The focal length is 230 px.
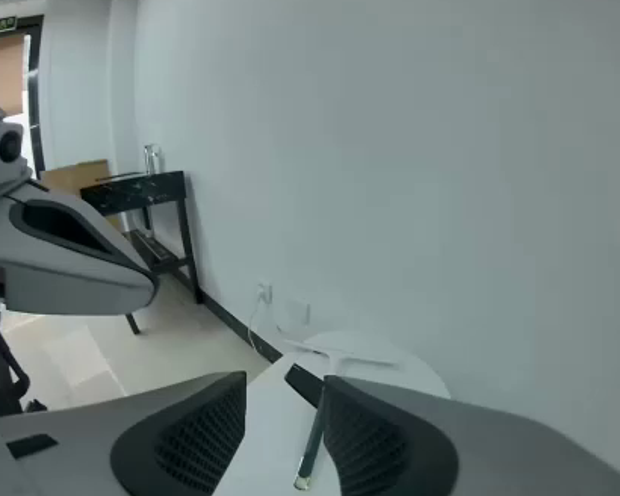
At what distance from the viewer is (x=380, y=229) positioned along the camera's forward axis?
576 millimetres

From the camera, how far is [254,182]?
817mm

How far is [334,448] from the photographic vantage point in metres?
0.080

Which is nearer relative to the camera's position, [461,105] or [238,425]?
[238,425]

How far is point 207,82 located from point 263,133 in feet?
1.444

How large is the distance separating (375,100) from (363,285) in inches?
19.01

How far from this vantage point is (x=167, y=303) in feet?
4.850

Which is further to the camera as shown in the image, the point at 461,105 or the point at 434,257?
the point at 434,257

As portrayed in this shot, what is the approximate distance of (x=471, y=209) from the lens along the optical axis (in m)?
0.427

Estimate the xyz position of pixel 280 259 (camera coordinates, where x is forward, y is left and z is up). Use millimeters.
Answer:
(854, 111, -42)

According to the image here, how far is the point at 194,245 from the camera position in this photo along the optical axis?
1316mm

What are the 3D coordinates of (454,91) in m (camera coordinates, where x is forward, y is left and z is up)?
(0.373, -0.290, 0.314)

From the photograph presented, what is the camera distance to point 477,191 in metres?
0.410

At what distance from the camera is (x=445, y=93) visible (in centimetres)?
38.5

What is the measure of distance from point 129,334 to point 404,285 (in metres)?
1.623

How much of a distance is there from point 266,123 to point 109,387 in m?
1.551

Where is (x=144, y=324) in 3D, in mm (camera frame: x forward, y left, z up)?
(1273, 1120, -507)

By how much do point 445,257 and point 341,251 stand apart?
0.948 feet

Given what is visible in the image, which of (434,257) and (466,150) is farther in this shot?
(434,257)

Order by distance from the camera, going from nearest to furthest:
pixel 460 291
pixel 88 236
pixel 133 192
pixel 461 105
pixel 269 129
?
pixel 88 236 → pixel 461 105 → pixel 460 291 → pixel 269 129 → pixel 133 192

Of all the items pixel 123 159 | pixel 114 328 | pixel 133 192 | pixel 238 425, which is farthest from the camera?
pixel 123 159

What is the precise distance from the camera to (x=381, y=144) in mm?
507

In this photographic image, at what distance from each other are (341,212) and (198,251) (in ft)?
3.300
